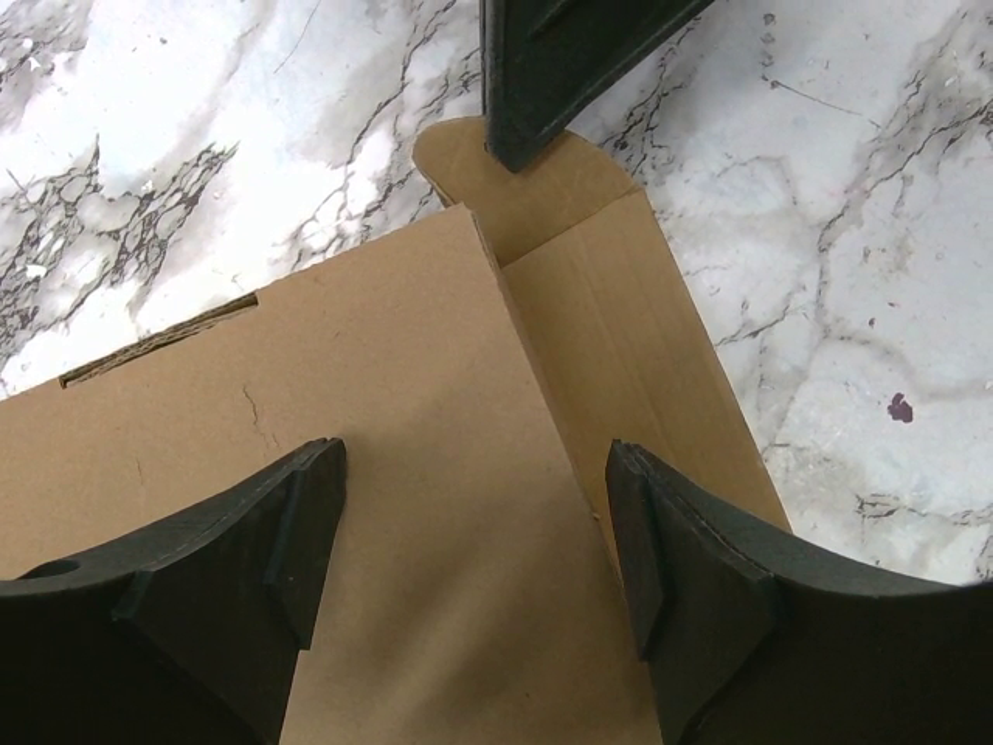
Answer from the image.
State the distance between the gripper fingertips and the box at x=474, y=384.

Approx. 1.8 centimetres

